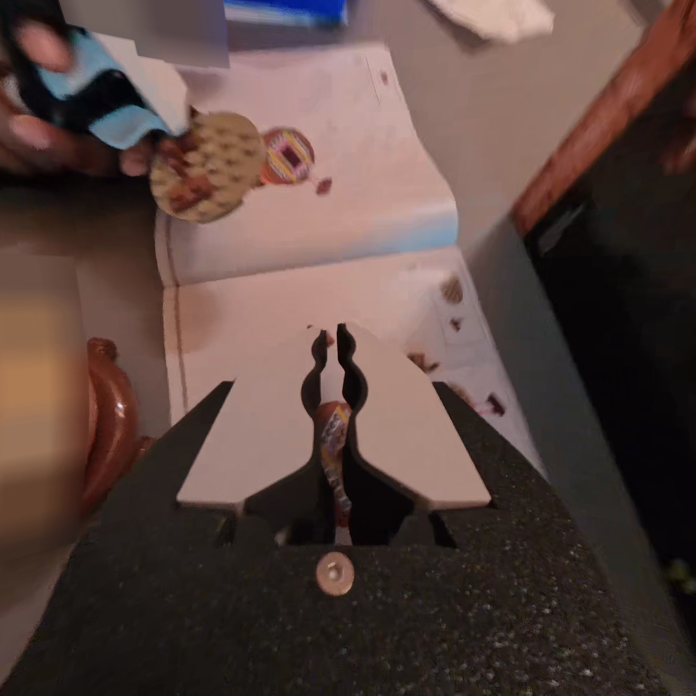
Question: what's the real distance point [607, 682] to point [640, 79]
No need to be exact. Don't use digits.
Answer: Nineteen centimetres

Question: Is point [549, 21] located more distant from the camera compared to point [318, 186]? Answer yes or no.
Answer: Yes

Question: What's the as-the-crow-flies distance from point [549, 21] to point [417, 149]? No need to be exact. Don't use digits.
Answer: Twenty centimetres

Question: Need the closer of point [541, 375] and point [640, 79] to the camera.
Answer: Point [640, 79]

Question: distance from camera to point [417, 149]? No need to be exact. Don't use digits.
Answer: Twenty-two centimetres

Question: How far are point [111, 306] and point [541, 375] from each other? No need to be exact. Don't use digits.
Answer: Twenty-four centimetres

Question: Depth of point [111, 306] from the viewer? No need to be exact. Don't use digits.
Answer: Seventeen centimetres

